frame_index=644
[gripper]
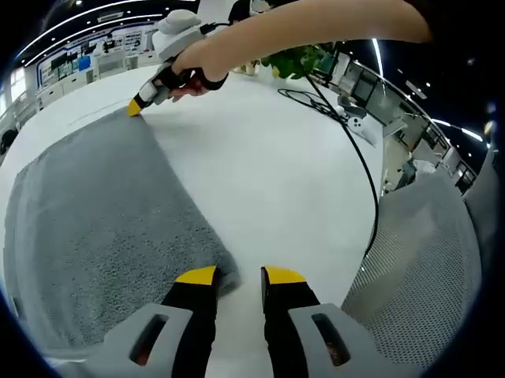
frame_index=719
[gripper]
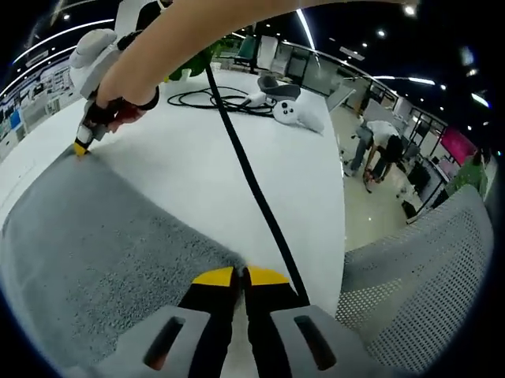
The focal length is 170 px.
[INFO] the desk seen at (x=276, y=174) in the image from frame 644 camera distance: 224 mm
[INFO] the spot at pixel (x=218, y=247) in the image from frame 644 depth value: 138 mm
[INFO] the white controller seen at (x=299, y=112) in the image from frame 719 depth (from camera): 360 mm
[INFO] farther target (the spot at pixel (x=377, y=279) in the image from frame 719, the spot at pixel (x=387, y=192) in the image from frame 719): The spot at pixel (x=387, y=192) in the image from frame 719
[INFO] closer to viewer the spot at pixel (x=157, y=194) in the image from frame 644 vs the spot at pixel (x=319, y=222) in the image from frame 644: The spot at pixel (x=157, y=194) in the image from frame 644
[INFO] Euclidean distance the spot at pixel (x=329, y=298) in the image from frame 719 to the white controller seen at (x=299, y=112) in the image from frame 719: 381 mm
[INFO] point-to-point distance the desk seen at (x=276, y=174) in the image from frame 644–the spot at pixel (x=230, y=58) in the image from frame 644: 158 mm
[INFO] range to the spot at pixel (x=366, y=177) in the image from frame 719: 1977 mm
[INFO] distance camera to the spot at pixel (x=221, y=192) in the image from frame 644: 181 mm
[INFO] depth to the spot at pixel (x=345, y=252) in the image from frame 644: 166 mm
